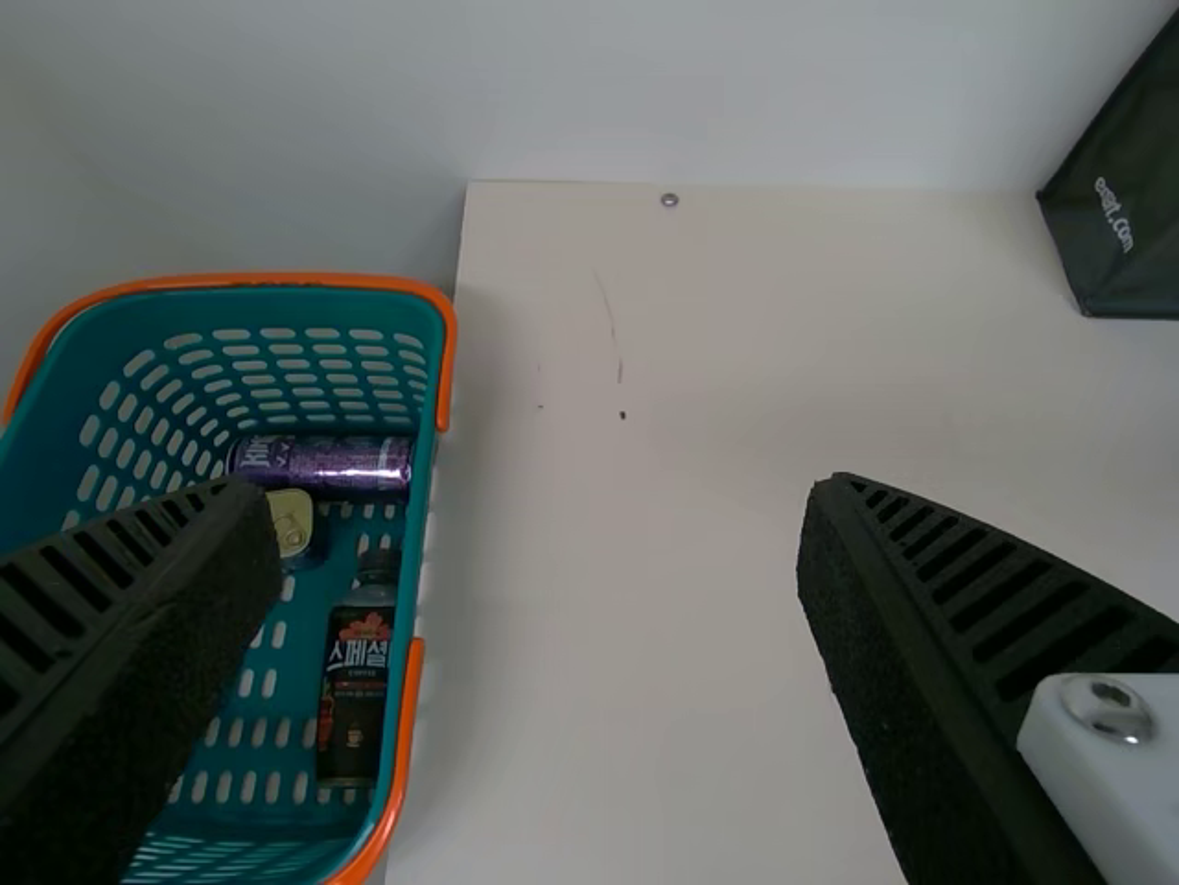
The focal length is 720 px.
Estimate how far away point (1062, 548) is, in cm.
46.4
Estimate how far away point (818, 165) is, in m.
0.594
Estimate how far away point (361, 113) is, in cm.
55.4
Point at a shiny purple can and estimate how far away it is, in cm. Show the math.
Location: (325, 465)
Edge pixels: (320, 437), (320, 496)
Apparent size = 496 − 437 = 59 px
Physical size ≈ 4.8 cm
Depth = focal length × physical size ÷ apparent size = 720 × 4.8 ÷ 59 = 58.6 cm
